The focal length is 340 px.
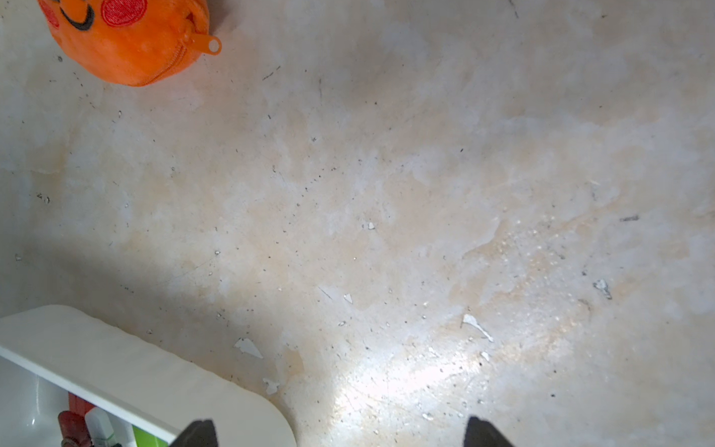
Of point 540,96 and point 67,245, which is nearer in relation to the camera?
point 540,96

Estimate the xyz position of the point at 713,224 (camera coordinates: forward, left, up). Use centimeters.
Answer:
(17.4, -16.5, -0.1)

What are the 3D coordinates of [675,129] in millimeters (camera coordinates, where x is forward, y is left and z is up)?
(171, -143, 39)

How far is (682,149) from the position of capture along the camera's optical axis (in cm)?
17.2

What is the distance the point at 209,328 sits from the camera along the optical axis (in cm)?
21.7

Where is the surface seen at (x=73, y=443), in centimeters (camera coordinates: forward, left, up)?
(22.6, 21.5, -15.5)

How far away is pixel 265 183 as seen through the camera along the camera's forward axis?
199 mm

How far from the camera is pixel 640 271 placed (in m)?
0.181

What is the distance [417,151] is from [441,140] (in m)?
0.013

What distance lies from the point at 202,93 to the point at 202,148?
2.9 cm

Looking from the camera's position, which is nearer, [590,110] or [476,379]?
[590,110]

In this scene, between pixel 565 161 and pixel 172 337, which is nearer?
pixel 565 161

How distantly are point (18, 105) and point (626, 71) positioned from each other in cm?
35.5

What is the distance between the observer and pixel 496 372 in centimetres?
19.6

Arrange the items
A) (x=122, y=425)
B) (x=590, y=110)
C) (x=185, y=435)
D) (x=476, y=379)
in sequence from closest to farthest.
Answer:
1. (x=185, y=435)
2. (x=590, y=110)
3. (x=476, y=379)
4. (x=122, y=425)

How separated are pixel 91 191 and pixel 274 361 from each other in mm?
164

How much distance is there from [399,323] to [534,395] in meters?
0.083

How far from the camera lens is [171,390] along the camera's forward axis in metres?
0.181

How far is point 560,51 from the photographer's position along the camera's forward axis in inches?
6.81

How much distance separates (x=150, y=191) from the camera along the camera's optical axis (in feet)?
0.687

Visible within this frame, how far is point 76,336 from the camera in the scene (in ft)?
0.640

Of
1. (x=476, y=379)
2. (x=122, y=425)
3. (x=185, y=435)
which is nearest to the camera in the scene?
(x=185, y=435)

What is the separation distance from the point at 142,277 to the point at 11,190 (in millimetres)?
118
